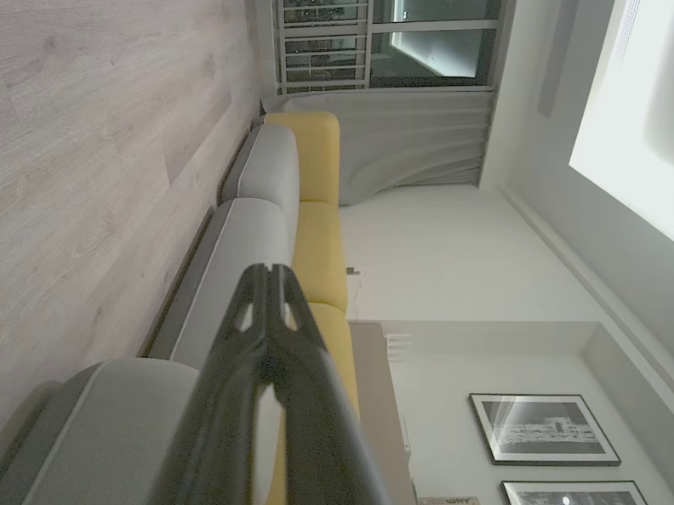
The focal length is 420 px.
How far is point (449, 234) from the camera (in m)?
3.284
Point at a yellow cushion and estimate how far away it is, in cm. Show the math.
Location: (313, 126)
Endpoints: (302, 112), (302, 201)
Size in the image = 201 − 112 = 89 px
True size ≈ 64.4 cm
Distance = focal length × true size ÷ size in the image = 420 × 64.4 ÷ 89 = 303.9 cm
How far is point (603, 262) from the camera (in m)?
2.808
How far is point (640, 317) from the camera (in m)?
2.486
